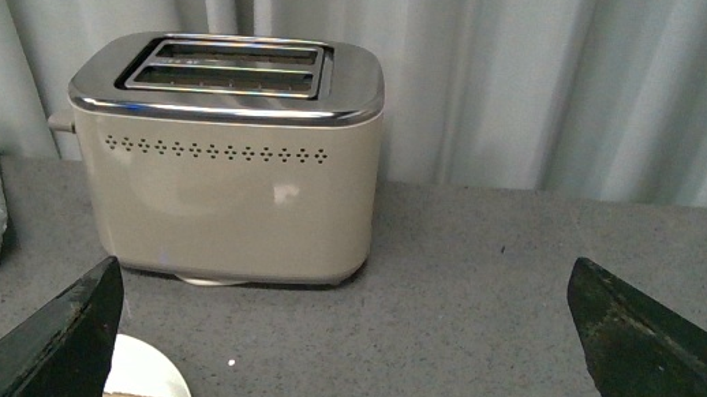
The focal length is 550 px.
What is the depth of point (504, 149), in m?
0.618
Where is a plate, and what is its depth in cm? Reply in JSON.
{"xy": [142, 371], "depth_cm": 39.8}
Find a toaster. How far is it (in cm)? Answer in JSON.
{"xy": [229, 149], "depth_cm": 40.2}
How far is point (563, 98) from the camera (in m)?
0.572
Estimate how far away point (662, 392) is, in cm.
7.7
